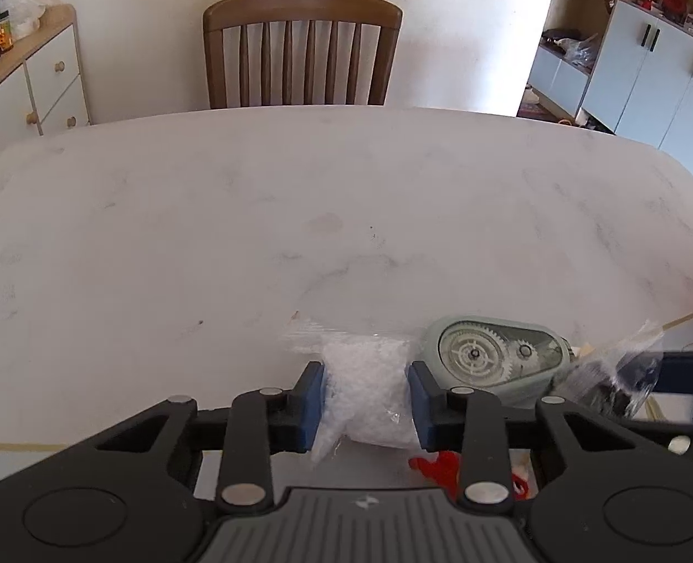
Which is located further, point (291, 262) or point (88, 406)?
point (291, 262)

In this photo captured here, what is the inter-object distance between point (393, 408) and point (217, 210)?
0.18 metres

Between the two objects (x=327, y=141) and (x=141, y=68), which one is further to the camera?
(x=141, y=68)

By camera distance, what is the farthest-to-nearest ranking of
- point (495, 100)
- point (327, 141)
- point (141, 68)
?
1. point (495, 100)
2. point (141, 68)
3. point (327, 141)

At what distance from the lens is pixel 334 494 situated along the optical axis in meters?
0.06

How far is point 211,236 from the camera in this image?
24.5cm

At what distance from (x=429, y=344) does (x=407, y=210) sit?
12.0cm

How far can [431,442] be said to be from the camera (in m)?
0.10

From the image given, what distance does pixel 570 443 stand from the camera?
7.0 centimetres

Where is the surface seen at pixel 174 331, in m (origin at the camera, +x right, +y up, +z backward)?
(-0.087, -0.025, -0.197)

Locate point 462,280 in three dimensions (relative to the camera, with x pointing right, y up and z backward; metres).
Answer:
(0.069, 0.001, -0.241)

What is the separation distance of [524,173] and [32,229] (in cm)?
40.3

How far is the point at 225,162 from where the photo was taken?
0.30 m

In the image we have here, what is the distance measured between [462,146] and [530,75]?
2829mm

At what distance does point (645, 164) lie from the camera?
413mm

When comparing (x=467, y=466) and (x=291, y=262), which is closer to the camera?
(x=467, y=466)

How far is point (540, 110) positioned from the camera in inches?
95.76

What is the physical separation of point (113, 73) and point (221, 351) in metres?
0.96

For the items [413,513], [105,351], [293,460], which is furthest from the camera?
[105,351]

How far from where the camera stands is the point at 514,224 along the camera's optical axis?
285mm

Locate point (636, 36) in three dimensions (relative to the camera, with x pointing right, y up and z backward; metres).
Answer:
(1.584, 1.351, -1.567)

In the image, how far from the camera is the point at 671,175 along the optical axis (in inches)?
16.21

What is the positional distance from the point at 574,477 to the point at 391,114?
0.38m
